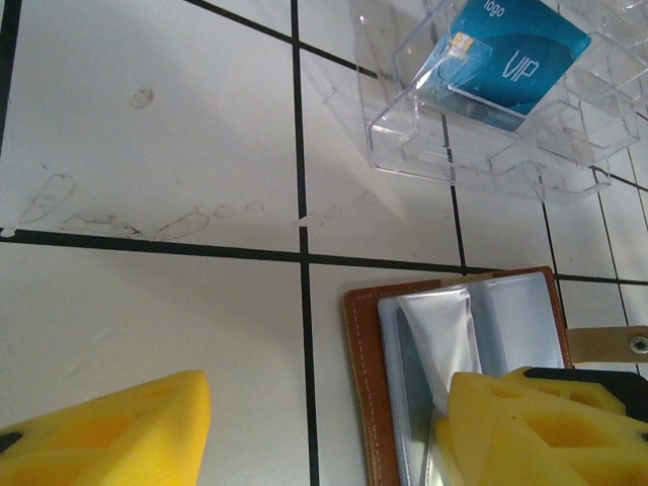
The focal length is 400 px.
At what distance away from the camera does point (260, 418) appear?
13.5 cm

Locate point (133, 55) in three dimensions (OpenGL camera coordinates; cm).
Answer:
(-6.5, 6.6, -13.7)

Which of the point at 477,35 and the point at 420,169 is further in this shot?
the point at 420,169

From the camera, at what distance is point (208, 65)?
15.3 cm

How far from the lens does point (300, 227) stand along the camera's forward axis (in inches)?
6.33

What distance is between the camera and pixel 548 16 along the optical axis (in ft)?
0.56

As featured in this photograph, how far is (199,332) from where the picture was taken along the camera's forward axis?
13.0 centimetres

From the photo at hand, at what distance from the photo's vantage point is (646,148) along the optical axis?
443mm

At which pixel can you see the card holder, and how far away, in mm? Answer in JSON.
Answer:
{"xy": [359, 375], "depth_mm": 159}

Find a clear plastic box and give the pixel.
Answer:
(476, 151)

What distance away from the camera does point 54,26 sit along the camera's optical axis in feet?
0.41

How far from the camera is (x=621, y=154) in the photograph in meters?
0.39

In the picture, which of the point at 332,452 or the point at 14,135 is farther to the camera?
the point at 332,452

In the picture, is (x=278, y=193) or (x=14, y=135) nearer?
(x=14, y=135)

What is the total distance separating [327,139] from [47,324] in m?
0.13

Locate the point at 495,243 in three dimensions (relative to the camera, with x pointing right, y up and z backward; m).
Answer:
(0.102, 0.001, -0.236)

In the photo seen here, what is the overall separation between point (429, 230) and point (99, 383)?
0.16 metres

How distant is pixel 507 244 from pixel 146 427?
0.23 metres

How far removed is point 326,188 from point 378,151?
0.04m
